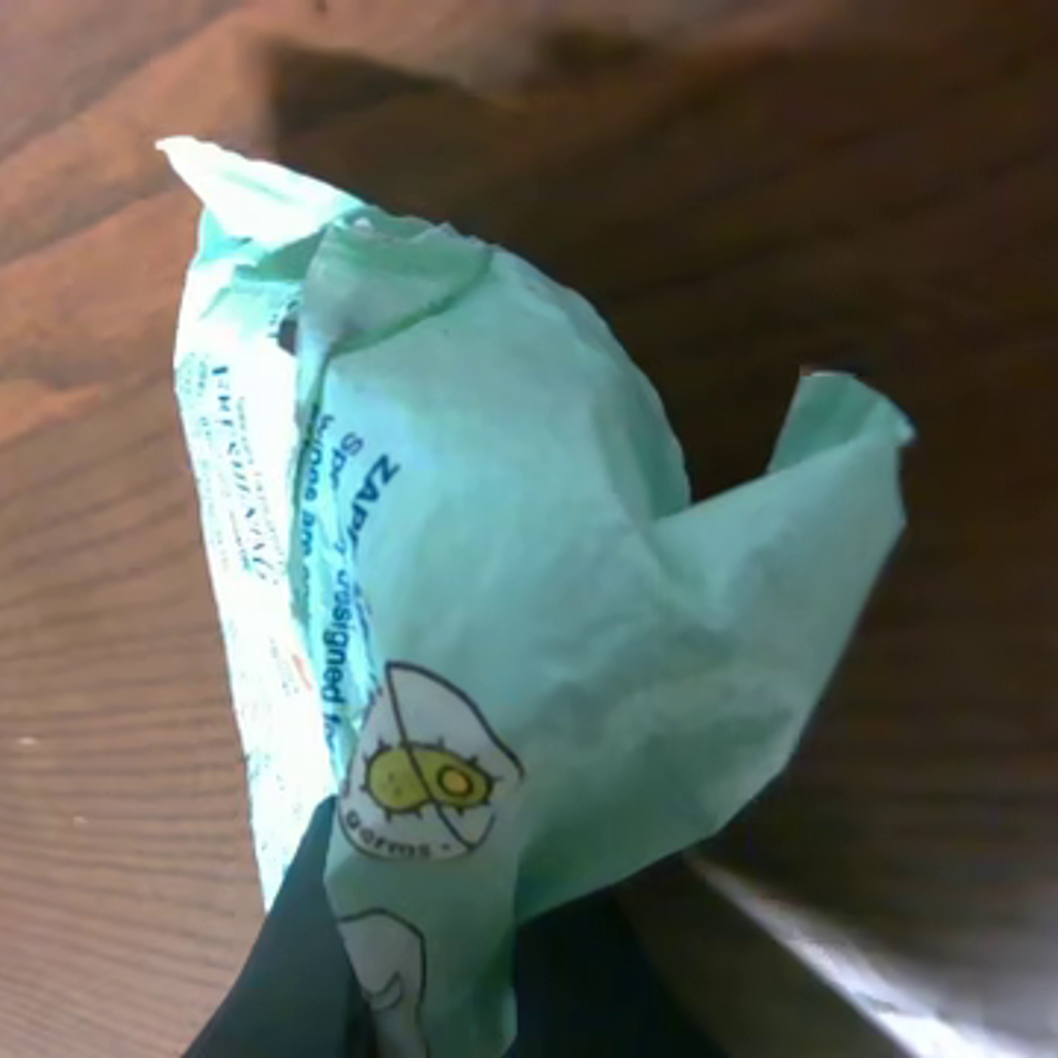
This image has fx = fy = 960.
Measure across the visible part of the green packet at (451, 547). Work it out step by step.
Actual size ~ 4.7 cm
Opposite edges: (326, 883), (551, 283)
Size in pixels = sqrt((551 - 326)**2 + (883 - 283)**2) = 641 px
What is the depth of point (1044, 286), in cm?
6.6
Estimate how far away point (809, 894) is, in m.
0.088
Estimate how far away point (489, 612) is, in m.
0.063
